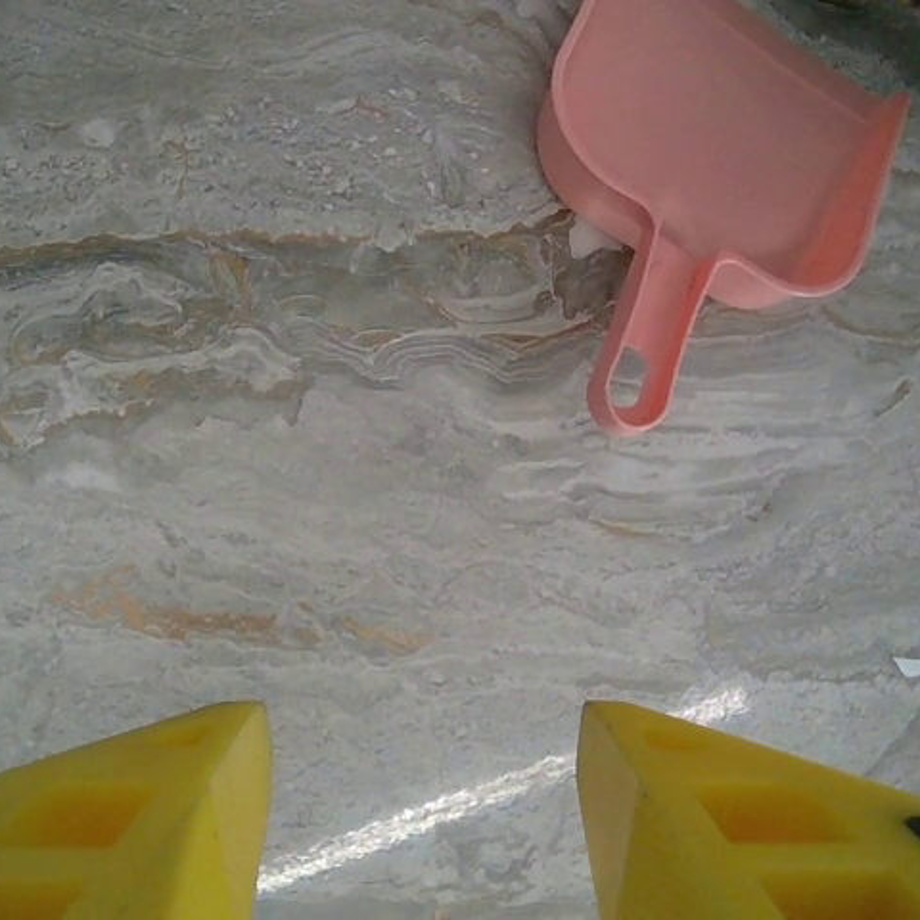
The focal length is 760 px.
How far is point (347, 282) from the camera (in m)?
0.265
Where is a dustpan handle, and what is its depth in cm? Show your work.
Pixel: (662, 296)
Edge pixels: (611, 321), (684, 345)
Apparent size = √((684 - 611)² + (345 - 321)²) = 77 px
Physical size ≈ 2.5 cm
Depth = focal length × physical size / apparent size = 760 × 2.5 / 77 = 24.7 cm
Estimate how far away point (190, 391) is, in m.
0.251
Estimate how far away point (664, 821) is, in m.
0.064
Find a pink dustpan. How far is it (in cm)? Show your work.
Pixel: (700, 138)
Edge pixels: (549, 179), (857, 269)
Apparent size = √((857 - 549)² + (269 - 179)²) = 321 px
Physical size ≈ 11.9 cm
Depth = focal length × physical size / apparent size = 760 × 11.9 / 321 = 28.2 cm
